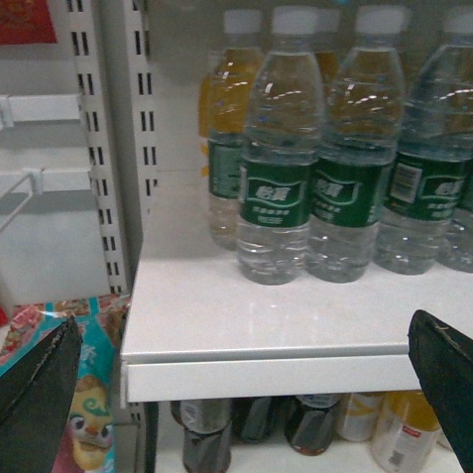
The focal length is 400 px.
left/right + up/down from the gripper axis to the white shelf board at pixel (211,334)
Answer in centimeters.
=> Left: 0.4 cm; down: 15.1 cm.
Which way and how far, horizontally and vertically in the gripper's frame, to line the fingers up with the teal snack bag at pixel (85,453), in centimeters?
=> Left: 14.4 cm; down: 36.0 cm.
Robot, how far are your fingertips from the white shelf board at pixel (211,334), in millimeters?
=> 223 mm.
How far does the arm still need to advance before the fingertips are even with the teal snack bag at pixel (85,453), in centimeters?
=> 19.4 cm.
